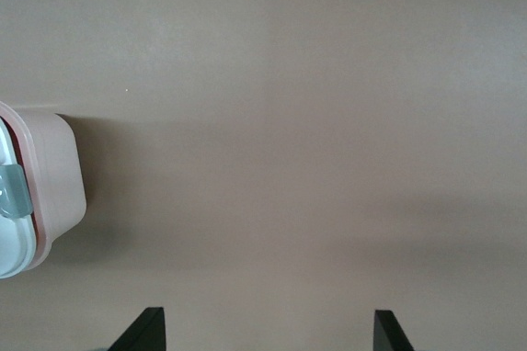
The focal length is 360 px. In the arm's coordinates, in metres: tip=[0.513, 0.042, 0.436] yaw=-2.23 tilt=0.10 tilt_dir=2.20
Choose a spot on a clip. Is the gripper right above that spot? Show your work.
Clip: pixel (14, 193)
Going straight down, the gripper lands at: (294, 171)
Gap right in the image: about -0.336 m
Gap up in the image: about 0.006 m, after correcting for the viewing angle (in raw pixels, the point is below the landing spot)
Image right, in the arm's axes = (cos(yaw), sin(yaw)) = (cos(-2.23), sin(-2.23)) = (-0.612, -0.790)
Image up, in the arm's axes = (-sin(yaw), cos(yaw)) = (0.790, -0.612)
Move = gap right * image right + gap up * image up = -0.336 * (-0.612, -0.790) + 0.006 * (0.790, -0.612) = (0.210, 0.262) m
Goal = tip + move = (0.513, 0.042) + (0.210, 0.262) = (0.723, 0.304) m
Distance to move = sqrt(0.210^2 + 0.262^2) = 0.336 m
Lined up (within 0.02 m)? 0.336 >= 0.02, so no
